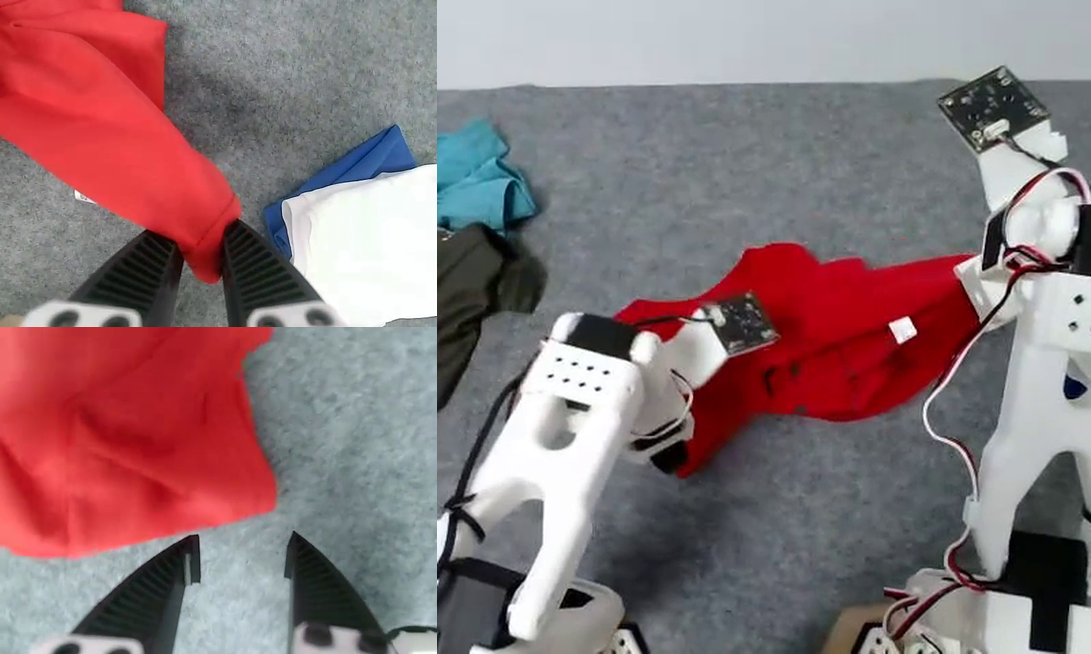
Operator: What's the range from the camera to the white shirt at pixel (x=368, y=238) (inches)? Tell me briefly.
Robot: Looks like 11.2 in.
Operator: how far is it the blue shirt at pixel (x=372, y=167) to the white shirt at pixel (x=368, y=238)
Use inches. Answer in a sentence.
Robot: That's roughly 2.7 in.
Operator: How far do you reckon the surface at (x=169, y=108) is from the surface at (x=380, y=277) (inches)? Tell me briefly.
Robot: About 9.8 in.
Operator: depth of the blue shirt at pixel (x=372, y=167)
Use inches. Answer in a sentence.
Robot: That's 11.9 in.
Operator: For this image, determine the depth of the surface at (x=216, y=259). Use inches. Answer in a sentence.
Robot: It's roughly 4.9 in from the lens.
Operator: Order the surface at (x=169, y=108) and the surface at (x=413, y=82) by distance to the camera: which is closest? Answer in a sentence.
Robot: The surface at (x=169, y=108) is closest.
